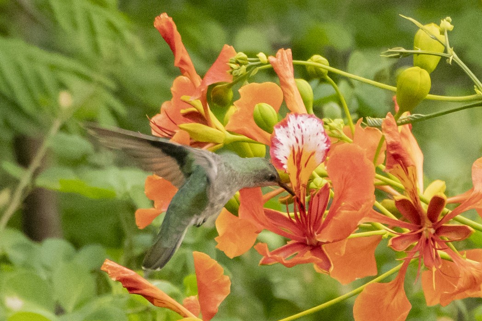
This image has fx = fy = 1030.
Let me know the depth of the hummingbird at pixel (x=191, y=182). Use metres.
0.341 metres
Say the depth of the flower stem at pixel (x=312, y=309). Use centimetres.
29.9 centimetres
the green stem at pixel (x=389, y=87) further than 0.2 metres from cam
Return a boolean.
True
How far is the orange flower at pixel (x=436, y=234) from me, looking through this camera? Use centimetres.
30.2 centimetres
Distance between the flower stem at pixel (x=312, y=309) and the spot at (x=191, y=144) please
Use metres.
0.070 metres
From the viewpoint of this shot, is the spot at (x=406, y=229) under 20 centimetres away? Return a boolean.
False
